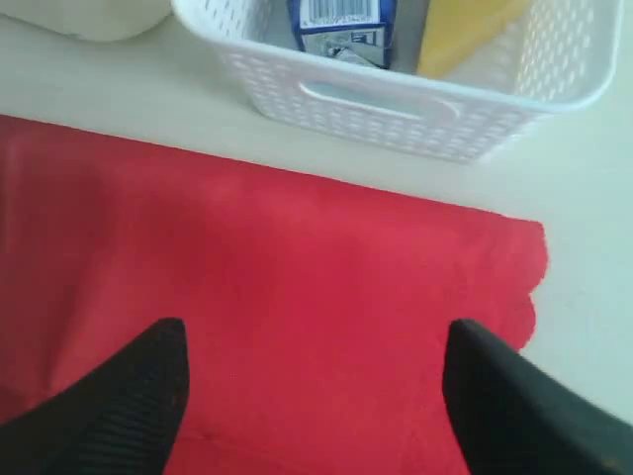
(1) Would a 250 mm forward shift leave the gripper's fingertips short of the milk carton at pixel column 341, row 24? Yes or no?
Solution: No.
(2) which vertical way in the frame should the gripper move to line up with the milk carton at pixel column 341, row 24?
Solution: Up.
(3) Is it at most 170 mm in a straight line from the gripper's fingertips to the red cloth at pixel column 297, row 257? Yes or no?
Solution: Yes.
(4) How should the gripper move sideways to get away from the milk carton at pixel column 341, row 24: to the left or to the right?
Solution: Left.
